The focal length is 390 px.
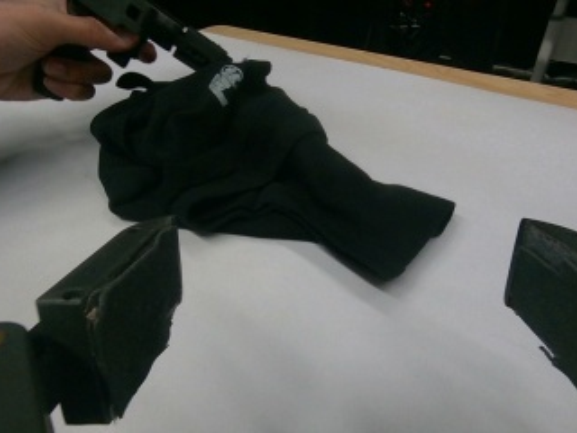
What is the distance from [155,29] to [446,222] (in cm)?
23.7

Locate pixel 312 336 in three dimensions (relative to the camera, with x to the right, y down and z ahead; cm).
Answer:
(1.2, 5.8, 18.8)

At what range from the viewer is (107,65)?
1.097ft

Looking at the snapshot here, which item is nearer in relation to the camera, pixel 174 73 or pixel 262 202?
pixel 262 202

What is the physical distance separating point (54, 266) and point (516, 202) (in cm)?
29.2

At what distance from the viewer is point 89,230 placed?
264mm

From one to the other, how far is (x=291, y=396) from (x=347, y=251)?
0.269 ft

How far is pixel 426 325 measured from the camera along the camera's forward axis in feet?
0.611

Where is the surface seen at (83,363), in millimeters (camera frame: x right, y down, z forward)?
(-32, 23, 63)

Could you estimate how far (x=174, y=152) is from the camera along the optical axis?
25.3 cm

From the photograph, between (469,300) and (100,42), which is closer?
(469,300)

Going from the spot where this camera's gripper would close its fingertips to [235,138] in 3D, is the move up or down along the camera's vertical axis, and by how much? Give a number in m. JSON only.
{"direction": "up", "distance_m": 0.057}

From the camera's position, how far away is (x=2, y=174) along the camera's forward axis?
1.074 ft

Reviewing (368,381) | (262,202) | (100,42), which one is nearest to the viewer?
(368,381)

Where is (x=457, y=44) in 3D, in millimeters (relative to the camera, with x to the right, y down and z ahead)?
(771, -787, 1749)

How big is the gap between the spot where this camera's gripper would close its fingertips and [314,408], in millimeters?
89

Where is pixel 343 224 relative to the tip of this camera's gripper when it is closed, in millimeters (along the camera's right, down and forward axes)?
(19, -2, 114)

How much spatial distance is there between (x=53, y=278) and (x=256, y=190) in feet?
0.426

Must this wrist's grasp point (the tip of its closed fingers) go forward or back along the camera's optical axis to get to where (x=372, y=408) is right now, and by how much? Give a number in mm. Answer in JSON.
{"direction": "forward", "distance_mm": 48}

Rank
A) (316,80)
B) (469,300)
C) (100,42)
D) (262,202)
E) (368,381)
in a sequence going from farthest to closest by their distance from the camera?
1. (316,80)
2. (100,42)
3. (262,202)
4. (469,300)
5. (368,381)

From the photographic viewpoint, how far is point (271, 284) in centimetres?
21.5

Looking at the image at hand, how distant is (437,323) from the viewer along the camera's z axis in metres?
0.187

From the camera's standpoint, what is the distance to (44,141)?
36.7cm

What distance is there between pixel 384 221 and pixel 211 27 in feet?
1.971

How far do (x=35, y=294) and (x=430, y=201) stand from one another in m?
0.233

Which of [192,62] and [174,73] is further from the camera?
[174,73]

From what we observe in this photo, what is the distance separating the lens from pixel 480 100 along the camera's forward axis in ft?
1.202
